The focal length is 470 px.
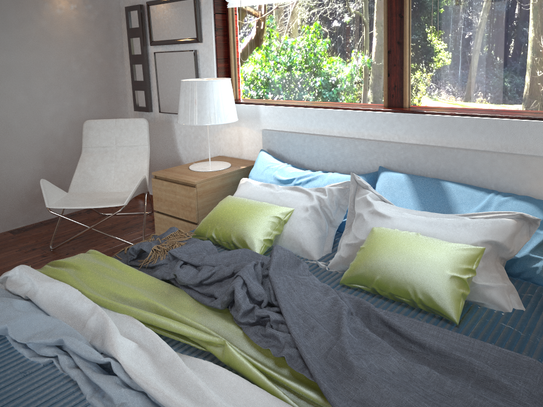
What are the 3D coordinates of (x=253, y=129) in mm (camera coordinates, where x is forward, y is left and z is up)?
(3252, 128, 516)

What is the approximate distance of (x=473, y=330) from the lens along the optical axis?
5.52ft

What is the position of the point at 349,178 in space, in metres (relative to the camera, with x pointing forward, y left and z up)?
(2.60, -0.43, 0.14)

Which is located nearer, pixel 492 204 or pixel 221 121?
pixel 492 204

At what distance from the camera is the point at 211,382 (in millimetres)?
1420

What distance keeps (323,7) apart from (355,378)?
2.24 m

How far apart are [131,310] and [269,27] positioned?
2.14 m

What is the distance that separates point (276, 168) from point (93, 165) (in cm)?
155

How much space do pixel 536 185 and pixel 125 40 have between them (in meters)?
3.36

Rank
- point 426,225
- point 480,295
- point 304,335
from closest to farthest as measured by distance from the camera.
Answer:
point 304,335, point 480,295, point 426,225

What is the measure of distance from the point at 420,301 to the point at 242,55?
2.23 m

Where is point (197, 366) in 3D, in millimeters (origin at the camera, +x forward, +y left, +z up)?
(1493, 218, -470)

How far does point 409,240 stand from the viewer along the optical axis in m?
1.88

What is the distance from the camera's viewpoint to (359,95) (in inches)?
110

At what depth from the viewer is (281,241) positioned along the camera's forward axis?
2341 millimetres

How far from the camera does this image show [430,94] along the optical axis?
2521 millimetres

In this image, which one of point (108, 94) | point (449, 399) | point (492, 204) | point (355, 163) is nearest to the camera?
point (449, 399)

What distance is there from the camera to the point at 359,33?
2.68 m

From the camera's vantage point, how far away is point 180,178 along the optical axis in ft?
9.53

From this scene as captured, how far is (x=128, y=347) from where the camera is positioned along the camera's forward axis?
1.55 meters

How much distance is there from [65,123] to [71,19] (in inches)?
33.6

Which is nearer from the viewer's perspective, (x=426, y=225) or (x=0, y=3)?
(x=426, y=225)

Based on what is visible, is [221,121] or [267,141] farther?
[267,141]
